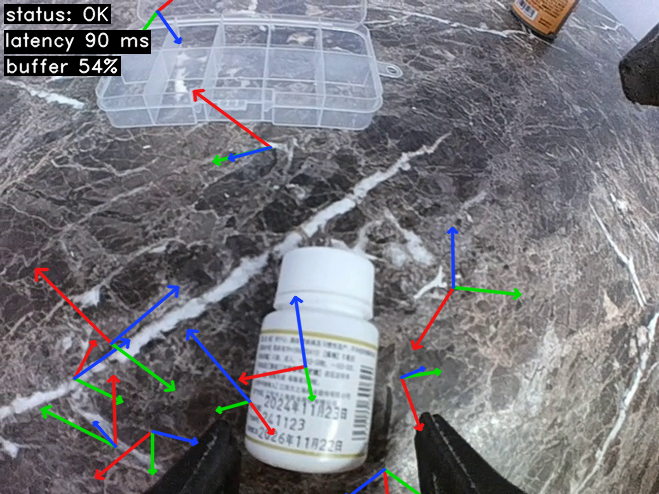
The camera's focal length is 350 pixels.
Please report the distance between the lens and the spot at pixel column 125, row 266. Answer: 5 inches
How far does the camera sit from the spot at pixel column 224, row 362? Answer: 4 inches
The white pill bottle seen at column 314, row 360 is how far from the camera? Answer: 3 inches
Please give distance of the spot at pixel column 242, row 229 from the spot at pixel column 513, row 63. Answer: 9 inches
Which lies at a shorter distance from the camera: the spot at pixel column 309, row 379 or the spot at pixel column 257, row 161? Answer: The spot at pixel column 309, row 379
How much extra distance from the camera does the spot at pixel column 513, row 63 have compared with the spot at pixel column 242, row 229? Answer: 3 inches
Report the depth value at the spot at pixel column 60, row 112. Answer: 5 inches
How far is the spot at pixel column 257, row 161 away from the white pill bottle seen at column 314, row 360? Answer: 3 inches
